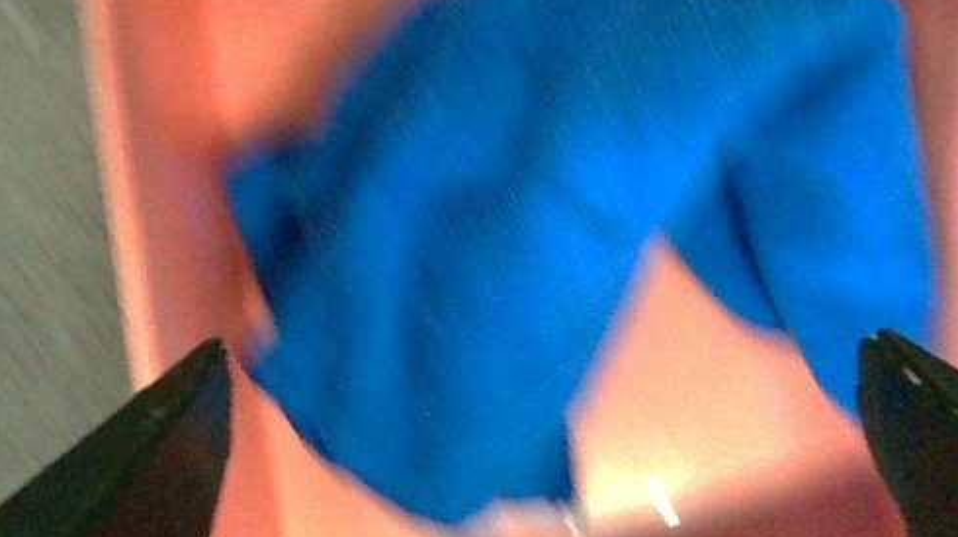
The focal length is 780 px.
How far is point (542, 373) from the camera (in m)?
0.217
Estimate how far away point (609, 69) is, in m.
0.216
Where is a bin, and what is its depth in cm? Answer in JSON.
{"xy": [131, 153], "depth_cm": 19.2}
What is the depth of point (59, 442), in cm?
25.8
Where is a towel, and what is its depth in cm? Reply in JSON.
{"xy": [579, 252], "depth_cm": 21.1}
